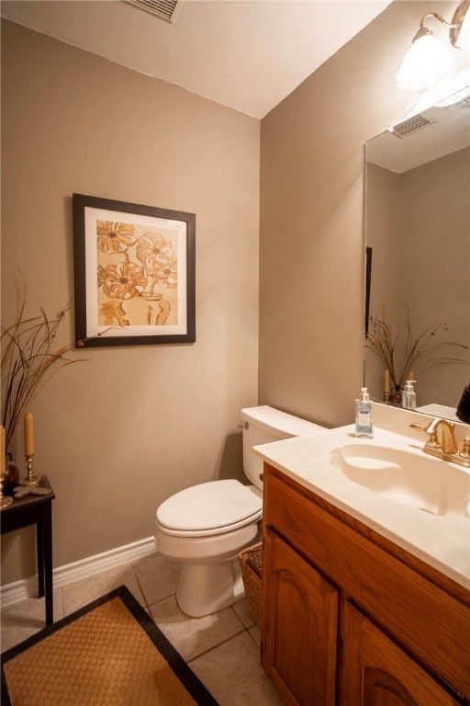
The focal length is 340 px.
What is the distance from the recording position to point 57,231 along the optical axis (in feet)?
5.02

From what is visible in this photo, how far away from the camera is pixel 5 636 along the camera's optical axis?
137cm

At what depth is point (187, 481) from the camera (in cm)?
196

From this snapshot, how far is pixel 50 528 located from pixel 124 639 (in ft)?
1.75

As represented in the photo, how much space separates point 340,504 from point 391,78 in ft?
5.08

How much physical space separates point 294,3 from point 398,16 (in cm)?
40

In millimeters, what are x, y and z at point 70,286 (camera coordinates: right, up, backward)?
(-772, 312, -1576)

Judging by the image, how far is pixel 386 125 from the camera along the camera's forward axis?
4.36 ft

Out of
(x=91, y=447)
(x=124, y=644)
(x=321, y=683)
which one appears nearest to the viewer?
(x=321, y=683)

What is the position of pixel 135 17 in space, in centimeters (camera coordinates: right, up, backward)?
(-41, 137, -137)

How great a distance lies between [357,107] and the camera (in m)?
1.44

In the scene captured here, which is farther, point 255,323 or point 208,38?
point 255,323

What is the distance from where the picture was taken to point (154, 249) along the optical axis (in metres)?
1.74

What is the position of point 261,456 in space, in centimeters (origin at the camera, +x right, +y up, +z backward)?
(8, -33, -108)

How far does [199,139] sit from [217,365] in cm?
126

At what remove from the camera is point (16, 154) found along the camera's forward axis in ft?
4.69

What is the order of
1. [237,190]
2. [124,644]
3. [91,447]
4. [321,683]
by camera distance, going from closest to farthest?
[321,683] < [124,644] < [91,447] < [237,190]

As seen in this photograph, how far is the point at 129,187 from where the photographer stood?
1.68 m

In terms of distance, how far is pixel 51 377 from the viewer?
5.11 feet

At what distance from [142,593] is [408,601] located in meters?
1.38

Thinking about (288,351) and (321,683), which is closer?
(321,683)

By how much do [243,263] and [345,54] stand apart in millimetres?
1049

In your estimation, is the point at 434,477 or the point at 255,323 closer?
the point at 434,477
